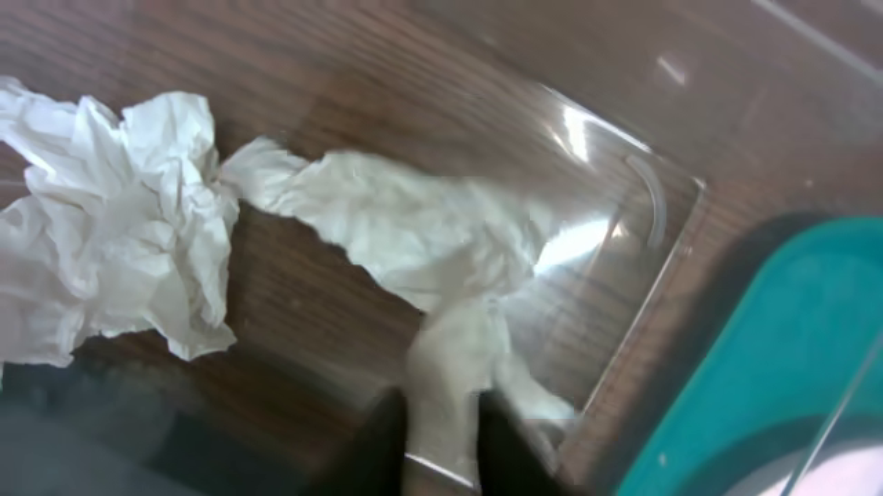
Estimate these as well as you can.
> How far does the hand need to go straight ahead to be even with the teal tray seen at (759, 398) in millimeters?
Close to 72 mm.
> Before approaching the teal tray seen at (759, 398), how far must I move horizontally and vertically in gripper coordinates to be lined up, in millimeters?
It's 136 mm to the right and 68 mm down in the gripper's frame.
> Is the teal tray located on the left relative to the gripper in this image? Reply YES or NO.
NO
